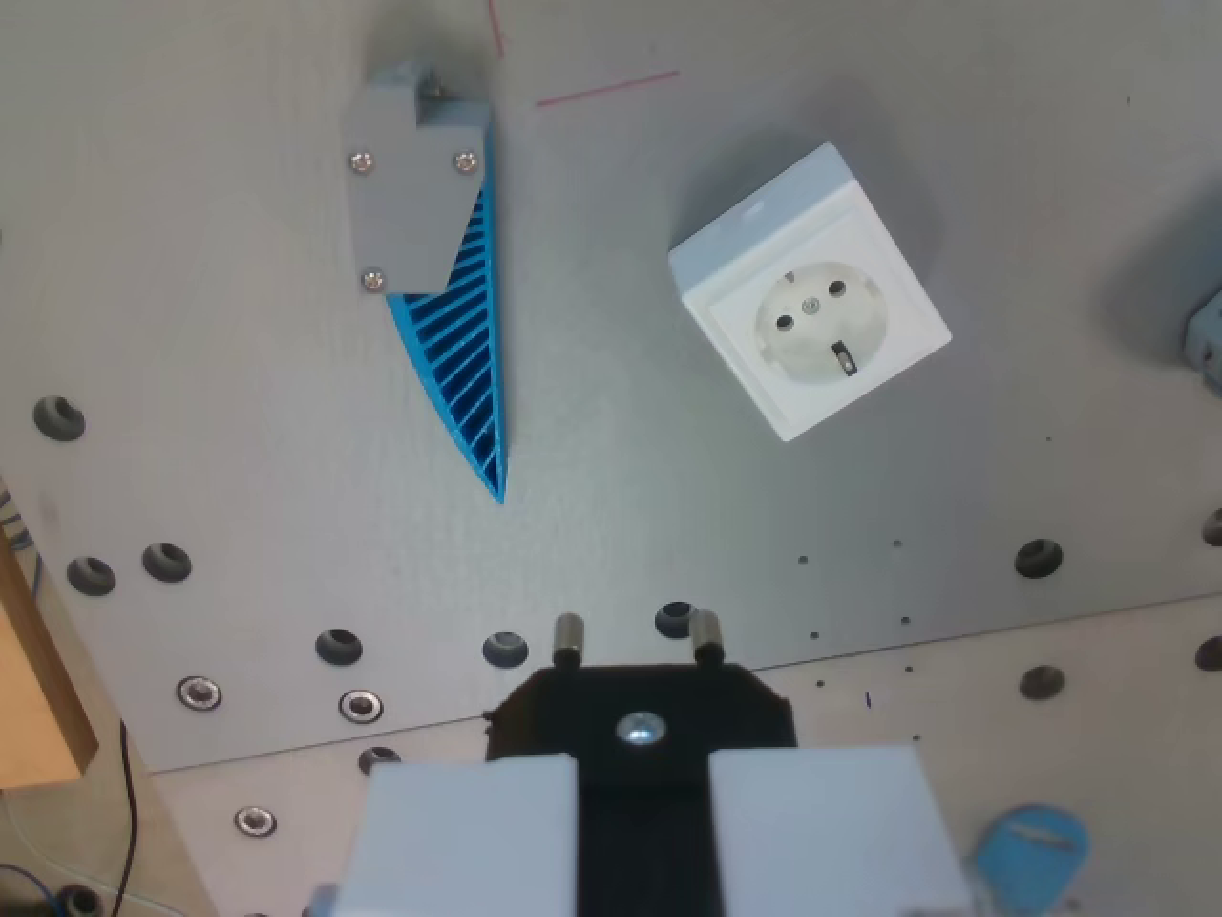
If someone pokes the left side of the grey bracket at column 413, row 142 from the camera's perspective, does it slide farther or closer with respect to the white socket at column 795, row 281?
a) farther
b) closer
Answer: b
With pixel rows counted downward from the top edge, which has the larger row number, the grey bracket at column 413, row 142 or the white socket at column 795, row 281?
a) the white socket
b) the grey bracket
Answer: a
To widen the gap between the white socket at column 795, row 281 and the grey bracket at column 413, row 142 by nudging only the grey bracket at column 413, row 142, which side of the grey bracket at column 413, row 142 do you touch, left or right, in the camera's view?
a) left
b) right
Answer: b
